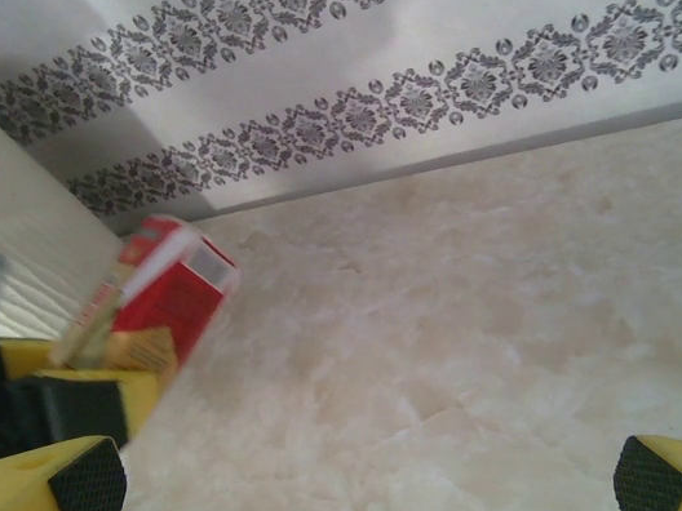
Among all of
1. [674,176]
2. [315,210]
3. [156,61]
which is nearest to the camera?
[674,176]

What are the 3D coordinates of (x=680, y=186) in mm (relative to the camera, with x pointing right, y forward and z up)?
(257, 370, 53)

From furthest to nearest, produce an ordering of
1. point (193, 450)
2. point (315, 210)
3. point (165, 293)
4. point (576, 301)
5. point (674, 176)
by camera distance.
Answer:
point (315, 210) → point (193, 450) → point (674, 176) → point (576, 301) → point (165, 293)

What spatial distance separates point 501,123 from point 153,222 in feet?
1.07

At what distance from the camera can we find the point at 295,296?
1.644ft

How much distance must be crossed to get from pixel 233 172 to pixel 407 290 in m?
0.28

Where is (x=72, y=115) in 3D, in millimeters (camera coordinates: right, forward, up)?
(-303, 594, 159)

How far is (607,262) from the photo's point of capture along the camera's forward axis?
0.36 m

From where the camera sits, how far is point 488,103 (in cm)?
46.4

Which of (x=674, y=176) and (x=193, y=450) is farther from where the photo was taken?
(x=193, y=450)

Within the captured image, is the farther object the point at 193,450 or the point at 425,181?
the point at 425,181

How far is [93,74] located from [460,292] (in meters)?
0.43

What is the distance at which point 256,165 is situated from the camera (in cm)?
59.5

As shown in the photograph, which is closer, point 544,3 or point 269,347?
point 544,3

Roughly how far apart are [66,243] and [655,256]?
518 millimetres

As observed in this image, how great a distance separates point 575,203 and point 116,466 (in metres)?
0.40

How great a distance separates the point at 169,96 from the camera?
54.1 cm

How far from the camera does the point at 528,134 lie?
0.48m

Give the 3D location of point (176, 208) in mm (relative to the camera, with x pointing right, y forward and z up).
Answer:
(-218, 690, 62)

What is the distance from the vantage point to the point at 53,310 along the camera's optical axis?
0.49m

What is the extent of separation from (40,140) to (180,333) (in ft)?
1.51

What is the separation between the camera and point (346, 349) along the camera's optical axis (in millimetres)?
430

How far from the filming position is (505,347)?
360 mm
